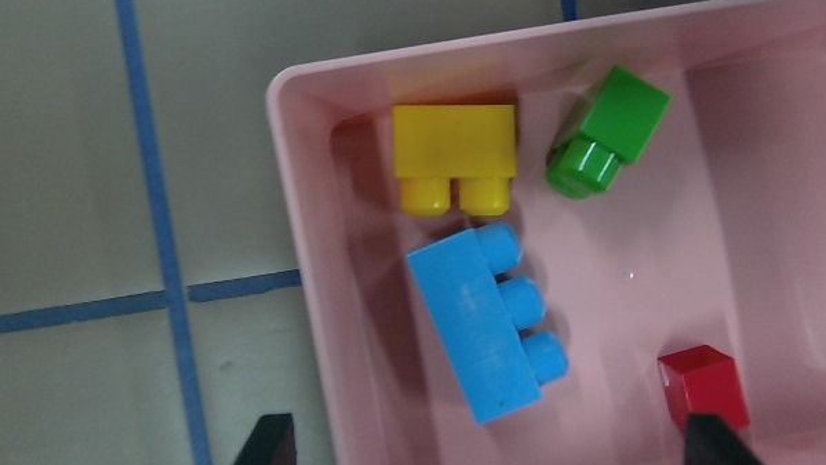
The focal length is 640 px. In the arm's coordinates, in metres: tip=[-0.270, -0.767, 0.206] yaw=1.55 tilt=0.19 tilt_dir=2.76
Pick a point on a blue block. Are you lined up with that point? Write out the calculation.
Blue block: pixel (479, 313)
Spot straight below the gripper: (450, 327)
Error right in the picture ≈ 0.015 m
Error up in the picture ≈ 0.007 m
Picture right, in the arm's axes = (cos(yaw), sin(yaw)) = (cos(1.55), sin(1.55)) = (0.021, 1.000)
Picture up, in the arm's axes = (-sin(yaw), cos(yaw)) = (-1.000, 0.021)
Move = error right × picture right + error up × picture up = 0.015 × (0.021, 1.000) + 0.007 × (-1.000, 0.021) = (-0.007, 0.015) m
New position = tip + move = (-0.270, -0.767) + (-0.007, 0.015) = (-0.277, -0.752) m
Length of the move = √((-0.007)² + 0.015²) = 0.017 m
Lined up (within 0.02 m)? 0.017 < 0.02, so yes
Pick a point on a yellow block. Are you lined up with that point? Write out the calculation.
Yellow block: pixel (464, 142)
Spot straight below the gripper: (450, 327)
Error right in the picture ≈ 0.009 m
Error up in the picture ≈ 0.095 m
Picture right, in the arm's axes = (cos(yaw), sin(yaw)) = (cos(1.55), sin(1.55)) = (0.021, 1.000)
Picture up, in the arm's axes = (-sin(yaw), cos(yaw)) = (-1.000, 0.021)
Move = error right × picture right + error up × picture up = 0.009 × (0.021, 1.000) + 0.095 × (-1.000, 0.021) = (-0.095, 0.011) m
New position = tip + move = (-0.270, -0.767) + (-0.095, 0.011) = (-0.365, -0.756) m
Length of the move = √((-0.095)² + 0.011²) = 0.096 m
Lined up (within 0.02 m)? 0.096 ≥ 0.02, so no
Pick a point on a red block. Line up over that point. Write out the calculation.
Red block: pixel (699, 377)
Spot straight below the gripper: (450, 327)
Error right in the picture ≈ 0.130 m
Error up in the picture ≈ -0.029 m
Picture right, in the arm's axes = (cos(yaw), sin(yaw)) = (cos(1.55), sin(1.55)) = (0.021, 1.000)
Picture up, in the arm's axes = (-sin(yaw), cos(yaw)) = (-1.000, 0.021)
Move = error right × picture right + error up × picture up = 0.130 × (0.021, 1.000) + (-0.029) × (-1.000, 0.021) = (0.032, 0.129) m
New position = tip + move = (-0.270, -0.767) + (0.032, 0.129) = (-0.238, -0.638) m
Length of the move = √(0.032² + 0.129²) = 0.133 m
Lined up to begin with (within 0.02 m)? 0.133 ≥ 0.02, so no
